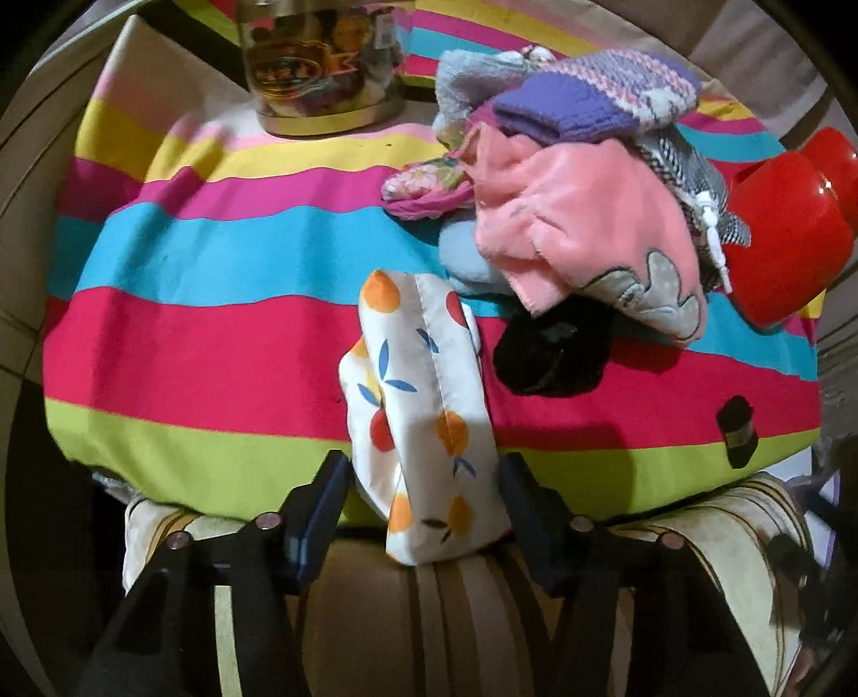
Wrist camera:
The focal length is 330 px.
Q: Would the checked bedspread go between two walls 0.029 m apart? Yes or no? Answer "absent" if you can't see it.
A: absent
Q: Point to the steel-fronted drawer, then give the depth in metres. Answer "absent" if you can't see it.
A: absent
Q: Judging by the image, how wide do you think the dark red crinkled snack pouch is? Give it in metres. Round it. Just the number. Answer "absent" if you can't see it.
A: absent
